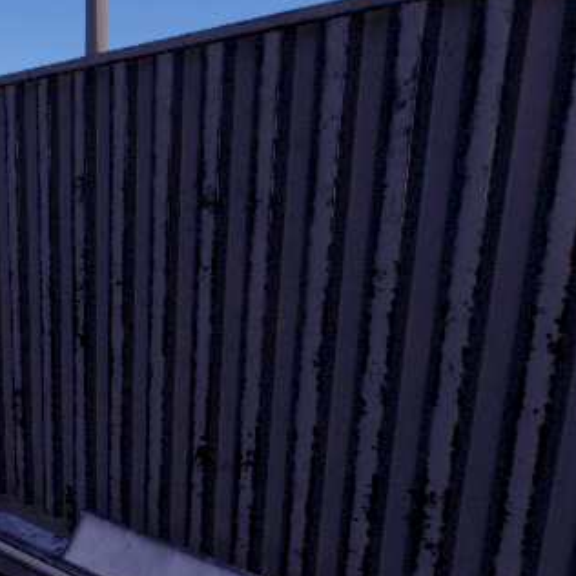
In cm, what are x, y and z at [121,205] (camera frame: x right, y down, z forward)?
(-84, -39, 294)

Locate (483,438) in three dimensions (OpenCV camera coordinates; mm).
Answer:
(702, 555, 2134)

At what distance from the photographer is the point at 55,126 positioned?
319 centimetres

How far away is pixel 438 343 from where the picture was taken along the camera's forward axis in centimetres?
219

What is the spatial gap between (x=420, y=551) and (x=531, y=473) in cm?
53

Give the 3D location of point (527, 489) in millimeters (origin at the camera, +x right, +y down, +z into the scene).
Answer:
(826, 708, 2030)

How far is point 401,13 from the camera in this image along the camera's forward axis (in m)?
2.29

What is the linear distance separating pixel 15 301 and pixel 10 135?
93 centimetres

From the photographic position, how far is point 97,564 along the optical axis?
2834mm

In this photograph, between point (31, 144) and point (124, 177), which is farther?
point (31, 144)

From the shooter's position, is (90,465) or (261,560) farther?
(90,465)

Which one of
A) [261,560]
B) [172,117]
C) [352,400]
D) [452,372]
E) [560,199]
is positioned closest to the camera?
[560,199]

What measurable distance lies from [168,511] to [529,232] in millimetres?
2071

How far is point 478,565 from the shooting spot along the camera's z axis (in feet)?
6.97

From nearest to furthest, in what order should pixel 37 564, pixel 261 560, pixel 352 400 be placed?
pixel 352 400
pixel 261 560
pixel 37 564

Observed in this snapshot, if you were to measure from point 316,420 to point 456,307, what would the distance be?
72 centimetres

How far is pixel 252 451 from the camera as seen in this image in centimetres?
257

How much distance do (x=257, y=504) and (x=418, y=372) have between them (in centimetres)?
96

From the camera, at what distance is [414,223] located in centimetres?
227

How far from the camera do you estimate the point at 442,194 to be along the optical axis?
2.23m

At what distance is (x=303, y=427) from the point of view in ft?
8.02

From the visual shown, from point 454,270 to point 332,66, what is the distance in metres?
0.90

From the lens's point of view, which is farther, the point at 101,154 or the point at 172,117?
the point at 101,154
